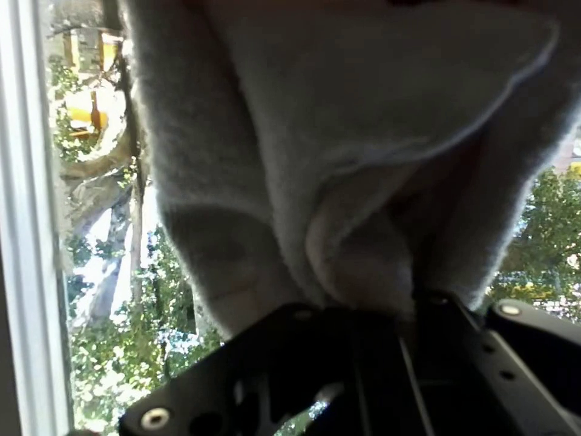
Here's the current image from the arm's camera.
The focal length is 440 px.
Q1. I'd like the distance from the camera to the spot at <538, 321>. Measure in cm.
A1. Around 11.3 centimeters

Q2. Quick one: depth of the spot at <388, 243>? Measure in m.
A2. Around 0.126 meters

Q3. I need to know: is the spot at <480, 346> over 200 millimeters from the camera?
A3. No

